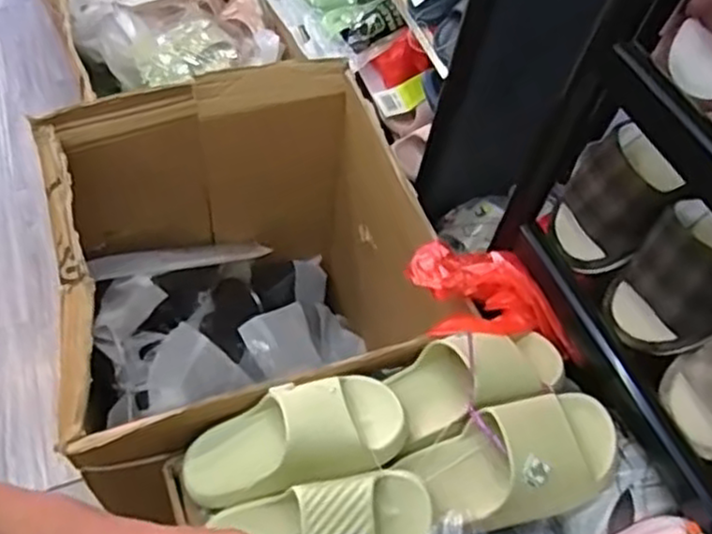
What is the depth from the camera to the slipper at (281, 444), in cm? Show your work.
Opposite edges: (180, 471), (404, 411)
Physical span parallel to the image plane ≈ 23.9 cm
Apparent span = √((404 − 180)² + (471 − 411)²) = 232 px
Focal length ≈ 700 px
Distance from the camera = focal length × physical span / apparent span = 700 × 23.9 / 232 = 72.1 cm
